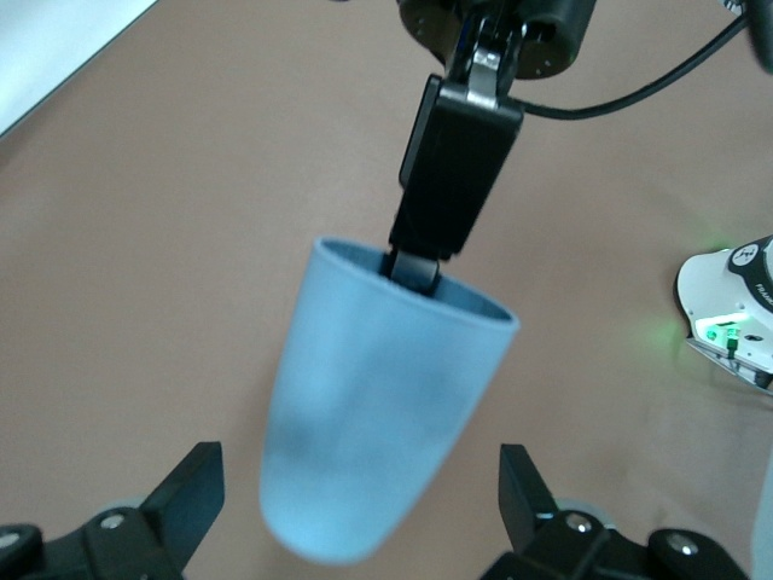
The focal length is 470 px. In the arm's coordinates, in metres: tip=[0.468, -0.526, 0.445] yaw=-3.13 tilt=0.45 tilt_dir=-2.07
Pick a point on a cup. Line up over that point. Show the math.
Cup: at (376, 424)
Going straight down, the gripper lands at: (330, 461)
Error right in the picture ~ 0.022 m
Error up in the picture ~ 0.019 m
Picture right, in the arm's axes = (cos(yaw), sin(yaw)) = (cos(-3.13), sin(-3.13)) = (-1.000, -0.012)
Picture up, in the arm's axes = (-sin(yaw), cos(yaw)) = (0.012, -1.000)
Move = error right * picture right + error up * picture up = 0.022 * (-1.000, -0.012) + 0.019 * (0.012, -1.000) = (-0.022, -0.019) m
New position = tip + move = (0.468, -0.526) + (-0.022, -0.019) = (0.446, -0.545) m
Distance to move = sqrt((-0.022)**2 + (-0.019)**2) = 0.029 m
Lined up before moving (within 0.02 m)? 0.029 >= 0.02, so no
